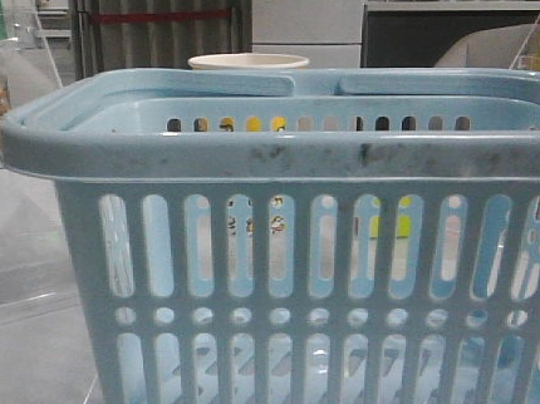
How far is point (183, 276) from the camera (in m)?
0.29
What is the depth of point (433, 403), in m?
0.33
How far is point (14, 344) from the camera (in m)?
0.46
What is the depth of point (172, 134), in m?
0.24
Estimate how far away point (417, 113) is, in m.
0.45
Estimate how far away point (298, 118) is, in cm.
45.2
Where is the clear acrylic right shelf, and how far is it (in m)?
(530, 48), 0.656 m
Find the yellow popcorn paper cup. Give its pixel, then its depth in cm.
(244, 60), 68.1 cm
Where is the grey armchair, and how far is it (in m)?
(506, 45), 1.653 m
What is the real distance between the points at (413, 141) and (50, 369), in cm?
29.9
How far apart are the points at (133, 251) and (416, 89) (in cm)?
26.4
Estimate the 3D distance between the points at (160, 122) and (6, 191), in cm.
43.6
